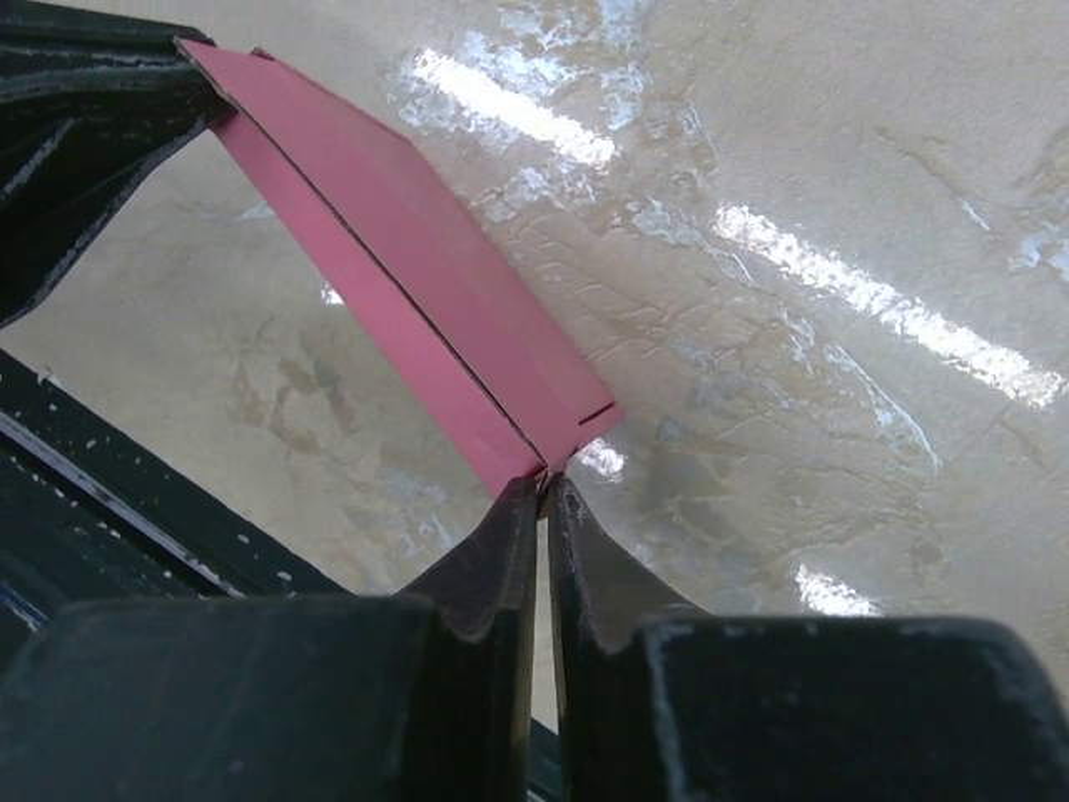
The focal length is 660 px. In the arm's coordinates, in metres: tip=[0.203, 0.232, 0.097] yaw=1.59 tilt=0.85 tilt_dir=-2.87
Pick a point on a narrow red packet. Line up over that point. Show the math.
Narrow red packet: at (455, 318)
Where the gripper would land: (610, 448)
Offset right in the image ≈ -0.022 m
Offset up in the image ≈ 0.039 m
Image right, in the arm's axes = (cos(yaw), sin(yaw)) = (cos(1.59), sin(1.59)) = (-0.019, 1.000)
Image up, in the arm's axes = (-sin(yaw), cos(yaw)) = (-1.000, -0.019)
Move = offset right × image right + offset up × image up = -0.022 × (-0.019, 1.000) + 0.039 × (-1.000, -0.019) = (-0.039, -0.023) m
New position = tip + move = (0.203, 0.232) + (-0.039, -0.023) = (0.164, 0.209) m
Length of the move = √((-0.039)² + (-0.023)²) = 0.045 m
Lined up before the move (within 0.02 m)? 0.045 ≥ 0.02, so no
